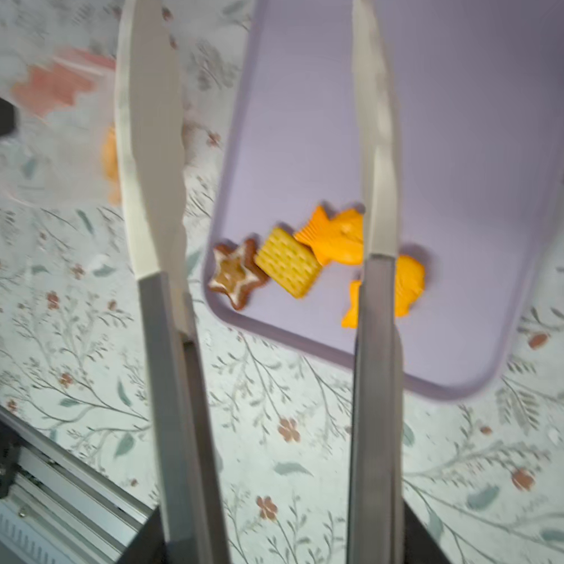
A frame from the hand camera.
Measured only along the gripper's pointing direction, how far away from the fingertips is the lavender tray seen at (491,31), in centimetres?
21.9 centimetres
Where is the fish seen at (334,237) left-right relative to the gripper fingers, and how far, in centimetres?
right by 3.3 centimetres
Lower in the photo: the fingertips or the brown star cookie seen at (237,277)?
the fingertips
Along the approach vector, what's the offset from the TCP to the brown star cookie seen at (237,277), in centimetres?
19.9 centimetres
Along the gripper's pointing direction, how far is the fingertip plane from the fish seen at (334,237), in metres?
0.186 metres
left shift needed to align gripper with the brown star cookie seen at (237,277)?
yes
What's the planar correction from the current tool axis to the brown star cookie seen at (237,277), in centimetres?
left by 3.7 centimetres, down by 2.9 centimetres
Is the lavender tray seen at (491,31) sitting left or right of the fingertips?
right
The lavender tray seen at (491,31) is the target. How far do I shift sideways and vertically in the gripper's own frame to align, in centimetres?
right by 12.8 centimetres, up by 12.1 centimetres
